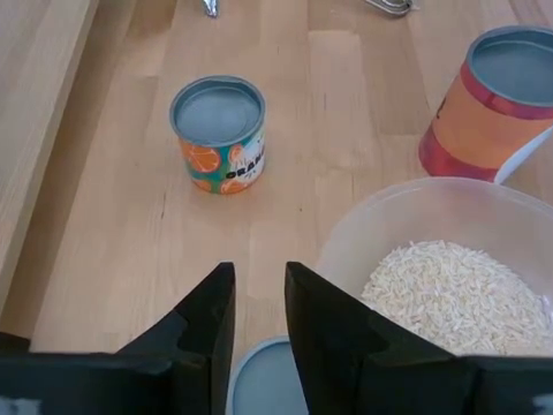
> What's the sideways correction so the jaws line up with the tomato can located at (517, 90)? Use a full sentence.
The TCP must translate sideways to align with the tomato can located at (517, 90), by 15 cm to the right.
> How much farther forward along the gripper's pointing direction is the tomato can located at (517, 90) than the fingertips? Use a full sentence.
The tomato can located at (517, 90) lies ahead of the gripper tips, along the gripper axis, by 12 cm.
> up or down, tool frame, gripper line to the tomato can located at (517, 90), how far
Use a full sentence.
Relative to where the jaws point in the wrist view, the tomato can located at (517, 90) is 5 cm up.
